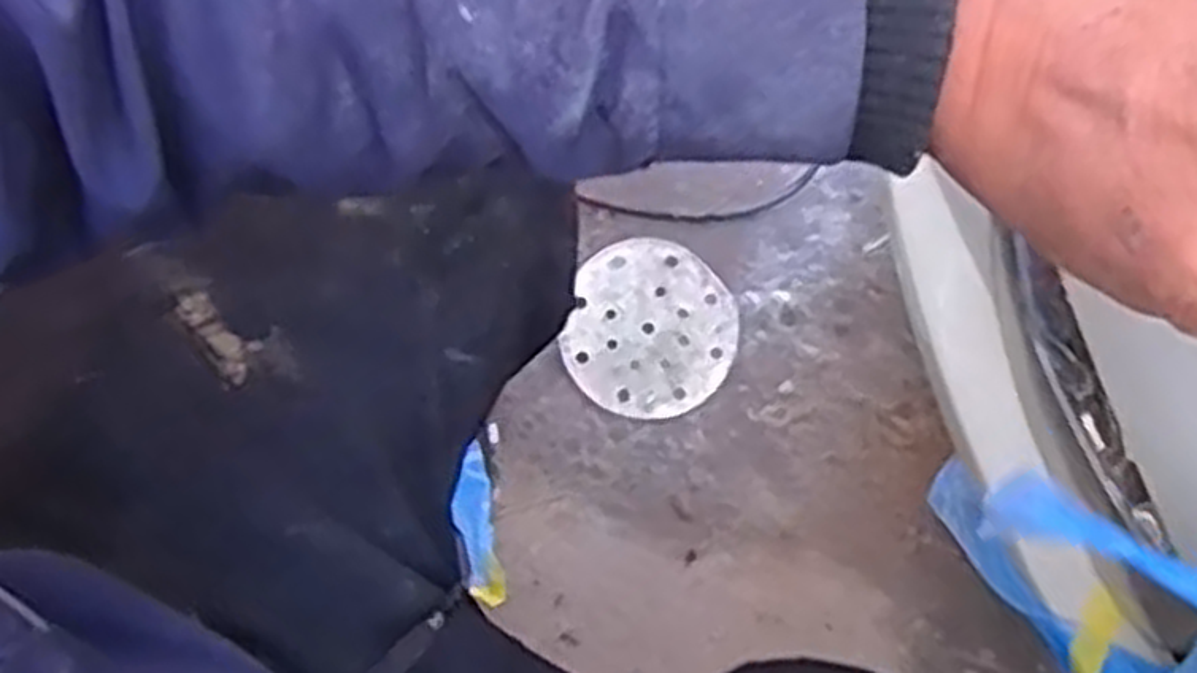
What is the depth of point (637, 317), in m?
0.969
